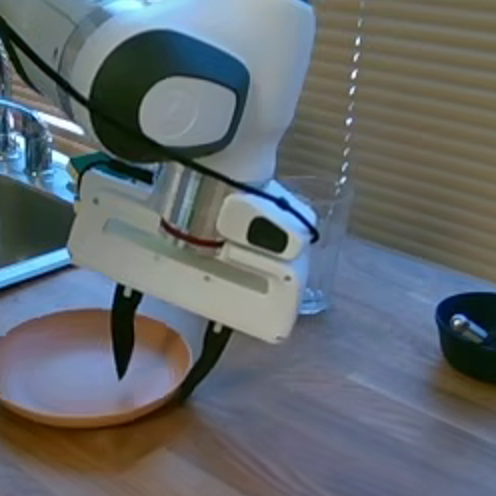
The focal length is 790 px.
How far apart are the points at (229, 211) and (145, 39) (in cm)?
14.4
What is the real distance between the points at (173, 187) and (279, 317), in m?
0.130
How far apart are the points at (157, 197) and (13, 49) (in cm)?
14.4
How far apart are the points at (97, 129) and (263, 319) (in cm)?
20.9
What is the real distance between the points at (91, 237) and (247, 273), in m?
0.131
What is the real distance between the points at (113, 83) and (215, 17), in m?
0.081
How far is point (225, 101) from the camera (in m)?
0.493
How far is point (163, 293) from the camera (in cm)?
63.9
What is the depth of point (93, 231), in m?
0.636
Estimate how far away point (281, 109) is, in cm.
53.5
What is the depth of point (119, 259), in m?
0.639
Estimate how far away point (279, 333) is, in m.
0.618
